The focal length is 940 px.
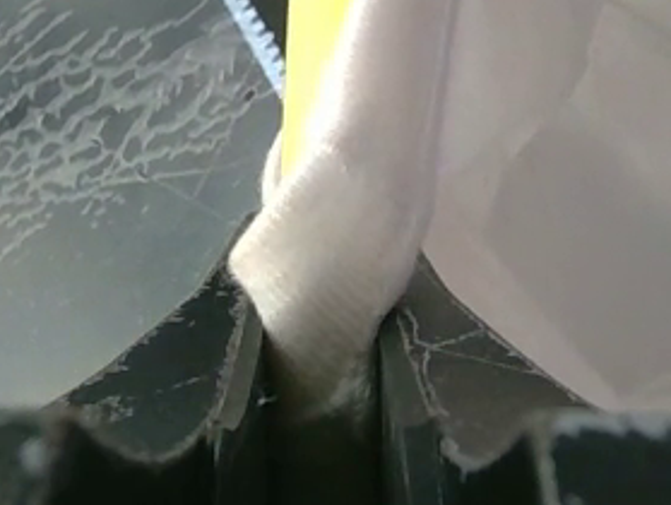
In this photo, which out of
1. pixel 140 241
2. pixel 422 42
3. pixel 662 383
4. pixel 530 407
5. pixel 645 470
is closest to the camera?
pixel 645 470

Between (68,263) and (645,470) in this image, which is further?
(68,263)

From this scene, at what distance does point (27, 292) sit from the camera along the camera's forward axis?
0.641m

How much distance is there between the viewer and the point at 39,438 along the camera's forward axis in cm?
3.5

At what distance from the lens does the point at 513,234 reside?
49.1cm

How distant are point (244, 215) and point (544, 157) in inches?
7.42

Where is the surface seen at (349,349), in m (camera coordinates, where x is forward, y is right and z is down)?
(0.106, 0.002, 0.011)

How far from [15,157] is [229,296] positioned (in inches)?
23.60

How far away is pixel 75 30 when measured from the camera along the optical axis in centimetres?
65.7

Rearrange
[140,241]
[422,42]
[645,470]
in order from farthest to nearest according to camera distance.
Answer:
1. [140,241]
2. [422,42]
3. [645,470]

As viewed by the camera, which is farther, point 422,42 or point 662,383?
point 662,383

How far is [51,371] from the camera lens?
0.623 metres

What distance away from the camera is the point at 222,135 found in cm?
59.5

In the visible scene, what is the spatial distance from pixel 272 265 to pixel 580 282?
0.404m

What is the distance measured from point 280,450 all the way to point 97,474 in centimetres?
6.9

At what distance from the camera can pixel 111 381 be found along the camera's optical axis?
0.280ft

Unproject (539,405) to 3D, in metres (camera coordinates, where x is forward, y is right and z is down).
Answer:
(0.080, 0.017, 0.013)

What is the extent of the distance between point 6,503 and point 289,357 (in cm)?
7.3

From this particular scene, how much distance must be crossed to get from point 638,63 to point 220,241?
26.8 centimetres

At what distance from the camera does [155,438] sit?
0.228 ft

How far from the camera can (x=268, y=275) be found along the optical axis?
10.6 centimetres

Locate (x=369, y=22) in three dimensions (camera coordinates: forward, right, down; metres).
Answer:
(0.100, 0.004, -0.025)

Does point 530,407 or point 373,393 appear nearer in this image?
point 530,407
